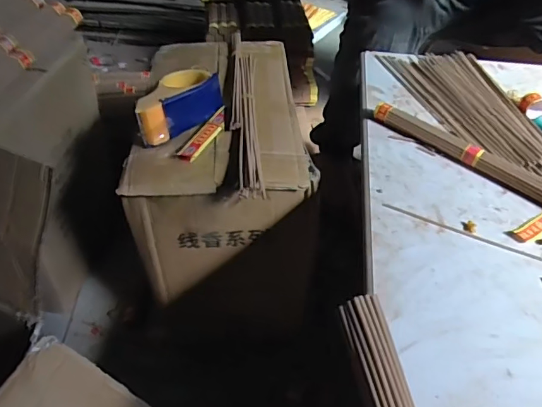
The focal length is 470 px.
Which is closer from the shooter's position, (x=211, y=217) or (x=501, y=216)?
(x=501, y=216)

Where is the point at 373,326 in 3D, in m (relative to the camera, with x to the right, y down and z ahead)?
(0.068, 0.082, 0.313)

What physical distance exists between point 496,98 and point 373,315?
55.2cm

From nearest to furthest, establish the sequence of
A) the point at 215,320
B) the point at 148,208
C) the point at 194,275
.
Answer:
the point at 148,208 < the point at 194,275 < the point at 215,320

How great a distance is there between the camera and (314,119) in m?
1.45

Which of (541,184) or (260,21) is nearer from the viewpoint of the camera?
(541,184)

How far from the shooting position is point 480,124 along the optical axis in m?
0.68

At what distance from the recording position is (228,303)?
88.7cm

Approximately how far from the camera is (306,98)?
4.731ft

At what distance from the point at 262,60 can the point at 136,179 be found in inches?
13.95

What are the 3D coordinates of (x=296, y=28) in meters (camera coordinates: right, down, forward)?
(0.070, -0.477, 1.290)

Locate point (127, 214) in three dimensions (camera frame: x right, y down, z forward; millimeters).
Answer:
(-201, 16, 664)

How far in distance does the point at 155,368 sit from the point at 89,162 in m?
0.42

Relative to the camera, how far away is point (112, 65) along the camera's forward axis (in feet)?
5.26

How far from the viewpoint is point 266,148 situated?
2.282ft

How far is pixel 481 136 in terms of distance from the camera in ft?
2.16

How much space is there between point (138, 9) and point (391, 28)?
1239 mm

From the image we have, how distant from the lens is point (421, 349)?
43.6cm

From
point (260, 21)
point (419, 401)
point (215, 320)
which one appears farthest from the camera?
point (260, 21)

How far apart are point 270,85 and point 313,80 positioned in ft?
2.21

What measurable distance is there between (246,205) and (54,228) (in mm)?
378

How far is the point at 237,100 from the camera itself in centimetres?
74.4

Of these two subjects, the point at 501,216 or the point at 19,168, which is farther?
the point at 501,216
